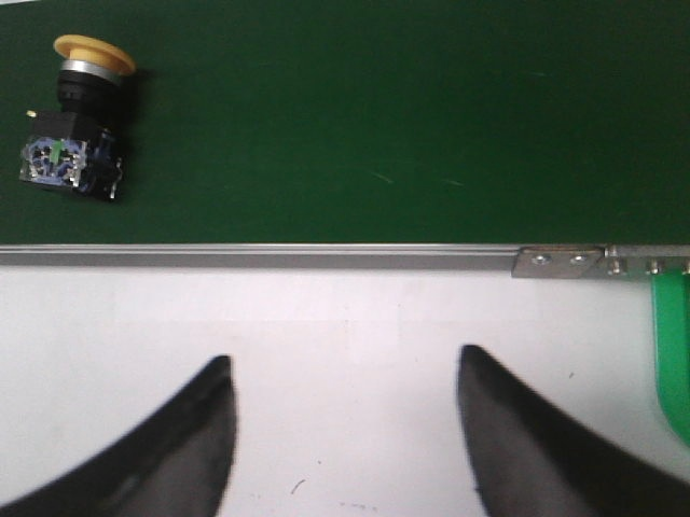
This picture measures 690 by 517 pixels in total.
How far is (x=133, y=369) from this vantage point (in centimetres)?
33.3

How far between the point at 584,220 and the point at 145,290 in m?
0.26

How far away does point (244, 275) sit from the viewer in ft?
1.09

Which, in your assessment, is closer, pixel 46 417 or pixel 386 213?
pixel 386 213

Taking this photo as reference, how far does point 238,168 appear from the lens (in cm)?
26.6

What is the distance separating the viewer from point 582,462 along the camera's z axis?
8.9cm

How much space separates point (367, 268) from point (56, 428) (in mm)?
223

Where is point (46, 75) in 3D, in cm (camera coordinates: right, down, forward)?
(-17.1, -9.7, 30.1)

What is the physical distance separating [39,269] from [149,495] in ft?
1.04

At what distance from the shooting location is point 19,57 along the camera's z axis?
12.11 inches

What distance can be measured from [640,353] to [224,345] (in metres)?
0.23

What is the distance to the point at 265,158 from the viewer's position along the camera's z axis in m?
0.26

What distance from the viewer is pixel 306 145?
0.857 feet

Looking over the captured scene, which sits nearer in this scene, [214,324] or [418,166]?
[418,166]

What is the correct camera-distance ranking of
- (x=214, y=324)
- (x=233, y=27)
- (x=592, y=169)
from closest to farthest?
(x=592, y=169) → (x=233, y=27) → (x=214, y=324)

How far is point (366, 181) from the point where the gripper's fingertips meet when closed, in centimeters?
14.9

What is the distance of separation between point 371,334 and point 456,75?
150mm

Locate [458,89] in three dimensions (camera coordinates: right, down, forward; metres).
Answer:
(0.052, -0.075, 0.251)

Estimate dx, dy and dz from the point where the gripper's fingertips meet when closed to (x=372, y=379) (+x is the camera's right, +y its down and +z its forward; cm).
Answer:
(1.3, 4.5, 18.7)

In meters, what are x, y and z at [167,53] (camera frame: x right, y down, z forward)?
(-0.098, -0.105, 0.288)

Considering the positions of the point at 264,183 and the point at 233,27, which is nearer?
the point at 264,183

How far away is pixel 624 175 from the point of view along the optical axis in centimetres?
22.9

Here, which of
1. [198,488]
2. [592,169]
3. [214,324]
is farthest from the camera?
[214,324]

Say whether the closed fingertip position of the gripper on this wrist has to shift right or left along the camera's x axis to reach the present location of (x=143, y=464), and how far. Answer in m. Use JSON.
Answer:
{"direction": "left", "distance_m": 0.038}

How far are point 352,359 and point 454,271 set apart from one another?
0.08 metres

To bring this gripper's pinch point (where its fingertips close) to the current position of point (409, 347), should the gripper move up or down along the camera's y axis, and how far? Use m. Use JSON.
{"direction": "down", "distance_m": 0.026}

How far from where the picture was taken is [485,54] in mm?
252
